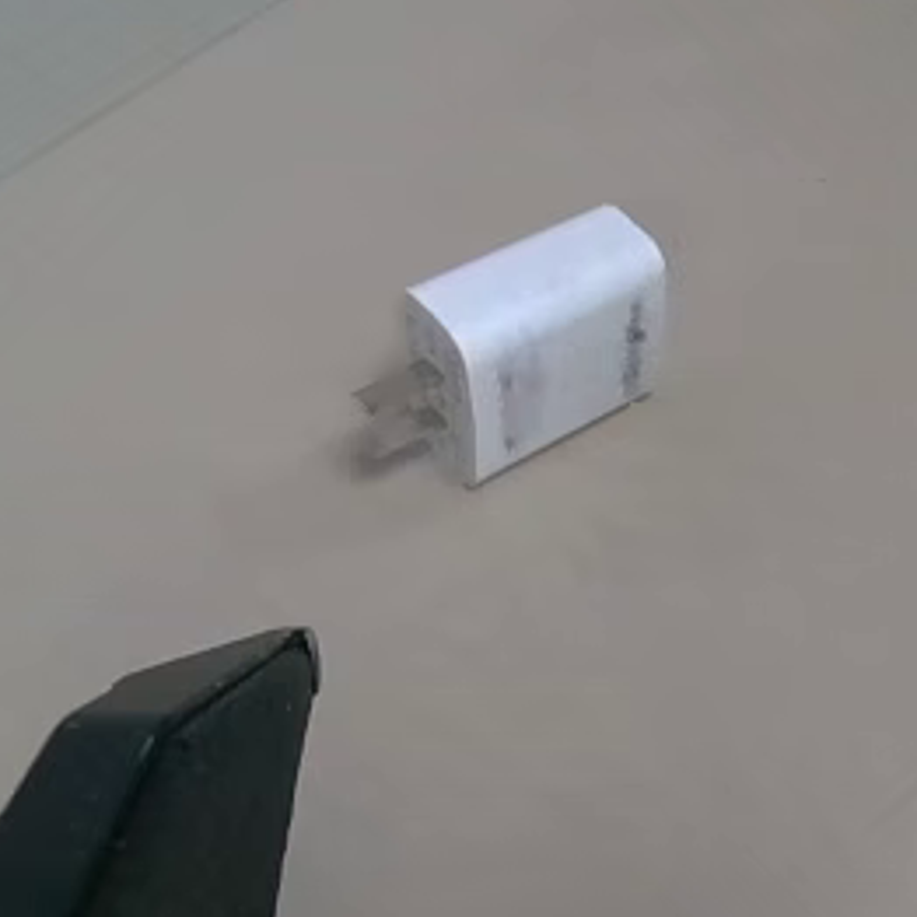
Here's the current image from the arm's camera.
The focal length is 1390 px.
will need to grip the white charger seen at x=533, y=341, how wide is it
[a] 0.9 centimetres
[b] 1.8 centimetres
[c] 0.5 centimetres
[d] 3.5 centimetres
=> [d] 3.5 centimetres
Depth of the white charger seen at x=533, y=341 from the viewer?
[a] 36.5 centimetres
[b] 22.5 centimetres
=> [b] 22.5 centimetres
